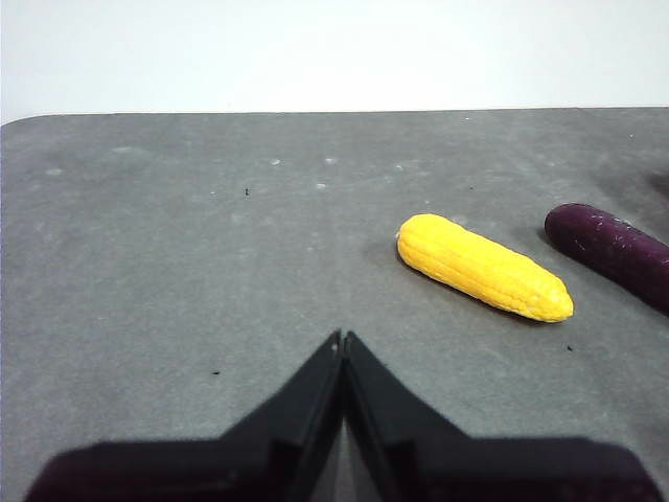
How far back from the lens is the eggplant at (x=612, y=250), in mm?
The camera is separated from the eggplant at (x=612, y=250) by 358 millimeters.

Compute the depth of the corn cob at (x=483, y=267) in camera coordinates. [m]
Measured from the camera, the corn cob at (x=483, y=267) is 0.324 meters away.

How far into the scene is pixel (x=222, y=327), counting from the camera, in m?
Pixel (x=222, y=327) has a depth from the camera of 0.310 meters.

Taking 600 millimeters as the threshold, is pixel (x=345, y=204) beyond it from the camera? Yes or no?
No.

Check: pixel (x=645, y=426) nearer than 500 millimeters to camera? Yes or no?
Yes.

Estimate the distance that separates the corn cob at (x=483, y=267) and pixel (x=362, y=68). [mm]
Measured in 3D, the distance from the corn cob at (x=483, y=267) to pixel (x=362, y=68) is 468 millimeters.

